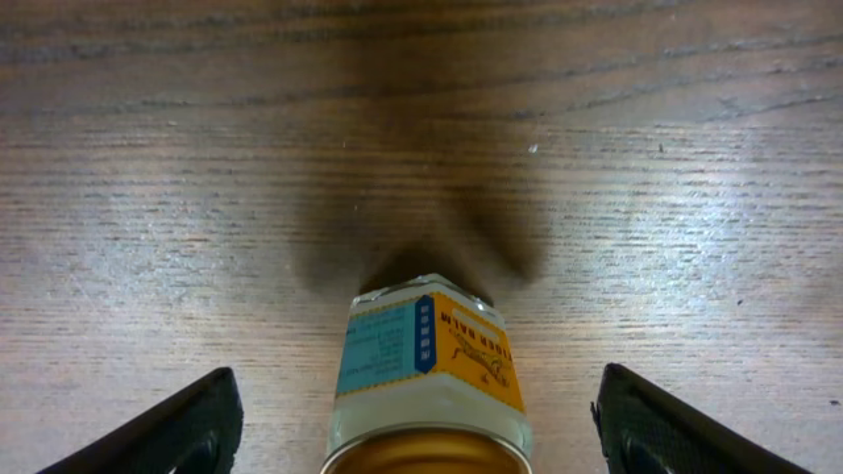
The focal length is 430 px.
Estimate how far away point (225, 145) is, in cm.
8.8
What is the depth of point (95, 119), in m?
0.085
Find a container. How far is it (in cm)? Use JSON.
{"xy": [428, 394], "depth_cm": 7.6}
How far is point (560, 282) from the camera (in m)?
0.108
